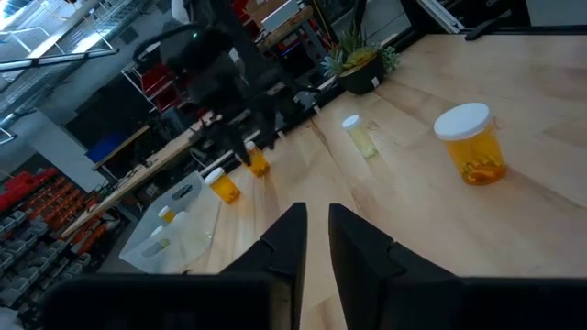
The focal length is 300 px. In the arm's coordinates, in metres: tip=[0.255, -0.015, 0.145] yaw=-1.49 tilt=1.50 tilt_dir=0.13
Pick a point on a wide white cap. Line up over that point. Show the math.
Wide white cap: at (351, 122)
Going straight down, the gripper lands: below the image
Gap right in the image ≈ 0.026 m
Gap up in the image ≈ 0.303 m
Image right, in the arm's axes = (cos(yaw), sin(yaw)) = (cos(-1.49), sin(-1.49)) = (0.081, -0.997)
Image up, in the arm's axes = (-sin(yaw), cos(yaw)) = (0.997, 0.081)
Move = gap right * image right + gap up * image up = 0.026 * (0.081, -0.997) + 0.303 * (0.997, 0.081) = (0.304, -0.001) m
New position = tip + move = (0.255, -0.015) + (0.304, -0.001) = (0.559, -0.016) m
Length of the move = sqrt(0.304^2 + (-0.001)^2) = 0.304 m
Lined up before moving (within 0.02 m)? 0.304 >= 0.02, so no
